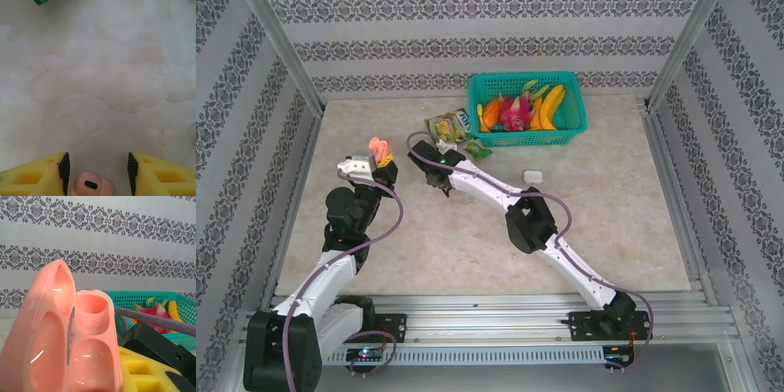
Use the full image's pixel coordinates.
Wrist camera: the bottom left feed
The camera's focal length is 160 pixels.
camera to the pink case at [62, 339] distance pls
61 millimetres
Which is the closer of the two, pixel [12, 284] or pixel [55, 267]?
Pixel [55, 267]
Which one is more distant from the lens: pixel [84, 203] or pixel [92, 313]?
Pixel [84, 203]
